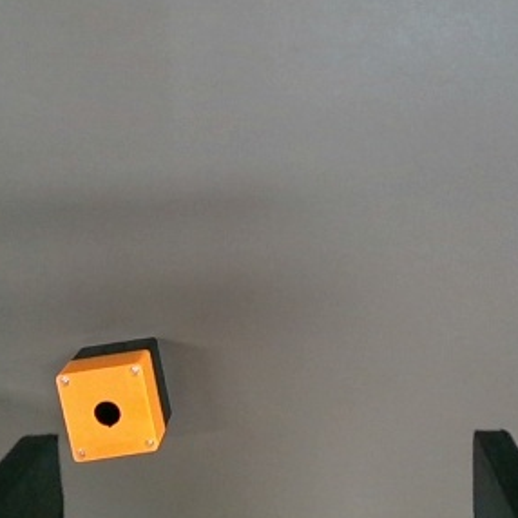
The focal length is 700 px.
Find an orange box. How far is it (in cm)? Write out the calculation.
Position in the image: (115, 399)
Opposite edges: (104, 344), (124, 454)
Apparent span = sqrt((124 - 104)^2 + (454 - 344)^2) = 112 px
Actual span ≈ 9.7 cm
Distance = focal length * actual span / apparent span = 700 * 9.7 / 112 = 60.6 cm
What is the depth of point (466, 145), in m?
0.609
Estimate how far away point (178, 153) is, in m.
0.610
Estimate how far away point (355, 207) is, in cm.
61.7
